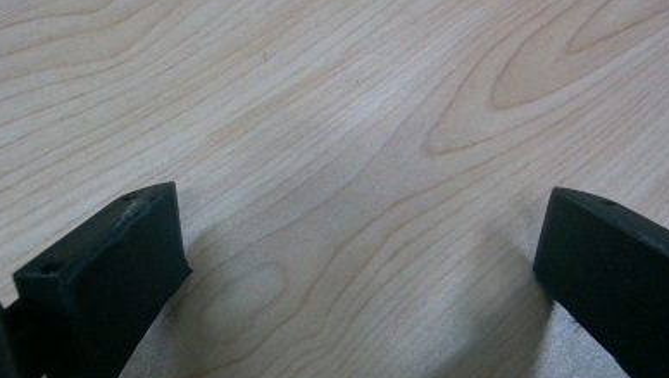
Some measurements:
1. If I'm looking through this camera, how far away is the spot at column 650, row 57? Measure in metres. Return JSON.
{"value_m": 0.130}
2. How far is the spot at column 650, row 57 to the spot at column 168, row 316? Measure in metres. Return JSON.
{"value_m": 0.172}
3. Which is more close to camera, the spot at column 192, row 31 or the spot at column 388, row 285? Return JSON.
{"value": "spot at column 388, row 285"}
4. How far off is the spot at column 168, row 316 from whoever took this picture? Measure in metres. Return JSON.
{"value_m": 0.090}
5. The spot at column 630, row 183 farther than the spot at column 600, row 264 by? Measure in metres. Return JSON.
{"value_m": 0.037}
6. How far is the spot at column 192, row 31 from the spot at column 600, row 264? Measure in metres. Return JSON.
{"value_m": 0.135}
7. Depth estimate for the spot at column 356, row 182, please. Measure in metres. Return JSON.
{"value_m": 0.107}
